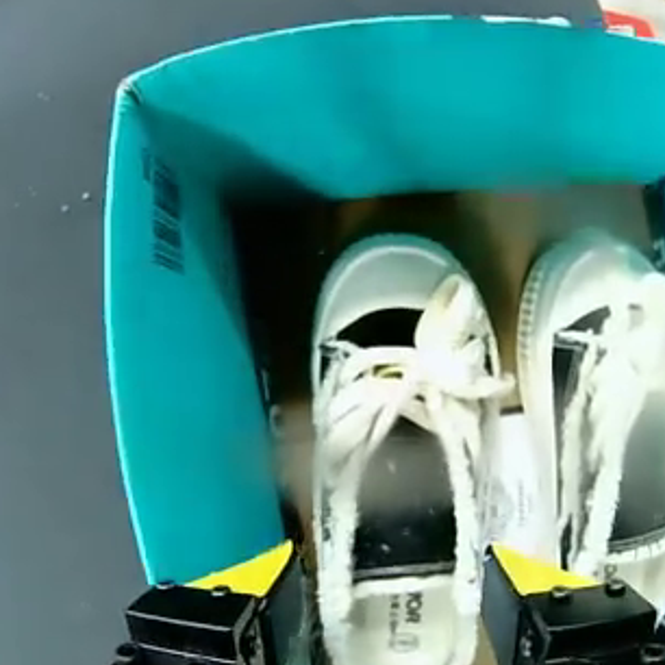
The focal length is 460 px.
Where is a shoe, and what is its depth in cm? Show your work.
Location: (409, 383)
Endpoints: (313, 477), (482, 474)
Size in pixels = sqrt((482 - 313)^2 + (477 - 474)^2) = 169 px
Actual size: about 6.7 cm
Depth = focal length * actual size / size in pixels = 460 * 6.7 / 169 = 18.2 cm
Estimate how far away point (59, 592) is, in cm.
25.8
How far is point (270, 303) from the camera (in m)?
0.25
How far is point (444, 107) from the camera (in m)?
0.16
